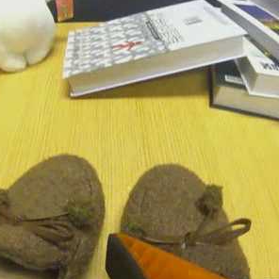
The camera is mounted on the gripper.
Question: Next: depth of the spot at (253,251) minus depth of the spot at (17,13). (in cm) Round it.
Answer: -14

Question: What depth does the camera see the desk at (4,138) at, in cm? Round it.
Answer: 32

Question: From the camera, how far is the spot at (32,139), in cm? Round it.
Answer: 33

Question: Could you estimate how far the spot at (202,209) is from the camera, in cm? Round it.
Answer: 21

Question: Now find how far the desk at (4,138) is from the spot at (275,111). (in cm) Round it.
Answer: 35

